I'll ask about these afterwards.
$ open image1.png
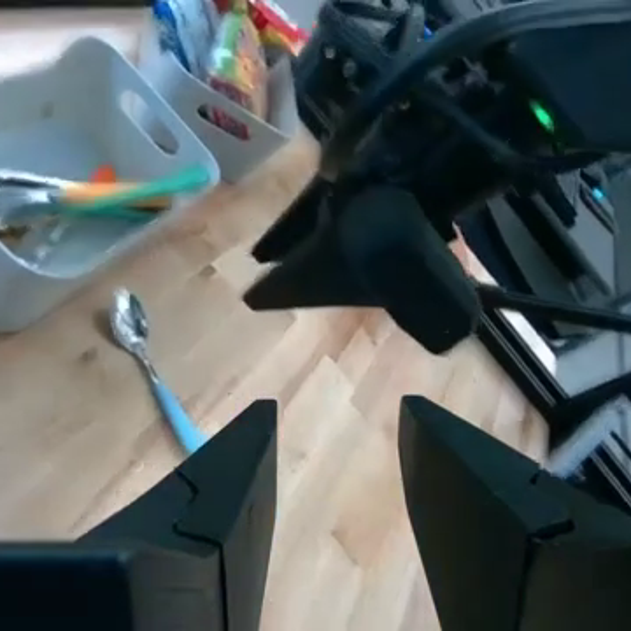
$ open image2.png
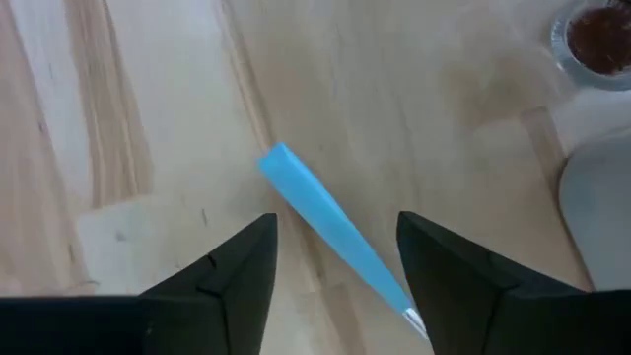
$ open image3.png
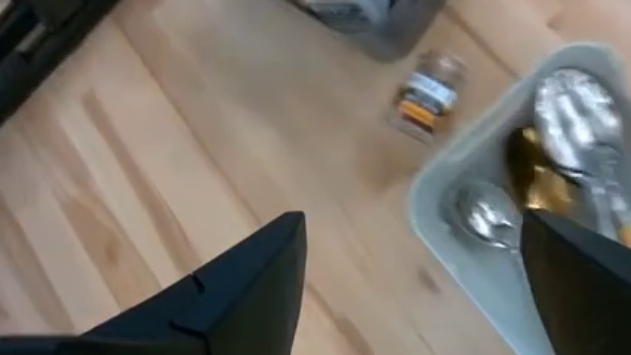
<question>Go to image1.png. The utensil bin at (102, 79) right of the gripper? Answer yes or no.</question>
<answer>No</answer>
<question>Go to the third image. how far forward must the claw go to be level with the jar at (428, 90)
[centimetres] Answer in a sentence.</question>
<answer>Measured along the approach axis, the fingertips are short of the jar at (428, 90) by 20.9 cm.</answer>
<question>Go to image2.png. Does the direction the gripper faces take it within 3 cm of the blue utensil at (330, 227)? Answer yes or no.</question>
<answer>Yes</answer>
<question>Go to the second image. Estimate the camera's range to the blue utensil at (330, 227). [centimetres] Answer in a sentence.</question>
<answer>The estimated depth of the blue utensil at (330, 227) from the camera is 13.9 cm.</answer>
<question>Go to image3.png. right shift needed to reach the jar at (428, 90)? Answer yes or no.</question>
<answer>Yes</answer>
